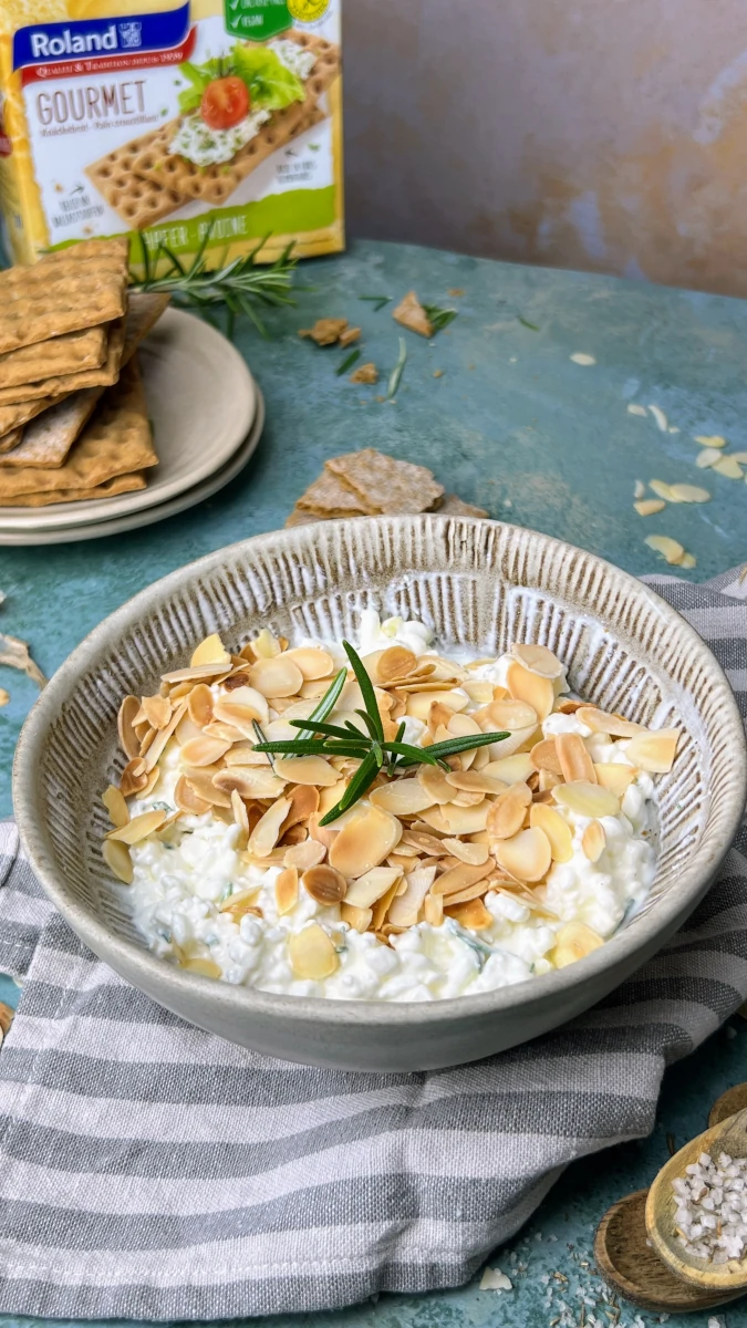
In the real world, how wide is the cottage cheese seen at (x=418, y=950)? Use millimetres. About 118 millimetres, judging by the image.
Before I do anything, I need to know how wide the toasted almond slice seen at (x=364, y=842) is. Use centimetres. Close to 1.2 centimetres.
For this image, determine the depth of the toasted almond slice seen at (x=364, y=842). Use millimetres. Depth: 413 millimetres.
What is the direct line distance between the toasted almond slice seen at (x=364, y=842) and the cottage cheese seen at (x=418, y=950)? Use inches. roughly 1.2 inches
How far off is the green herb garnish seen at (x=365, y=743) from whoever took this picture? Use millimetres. The green herb garnish seen at (x=365, y=743) sits about 427 millimetres away.
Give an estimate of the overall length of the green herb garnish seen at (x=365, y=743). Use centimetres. Somewhere around 6.0 centimetres.
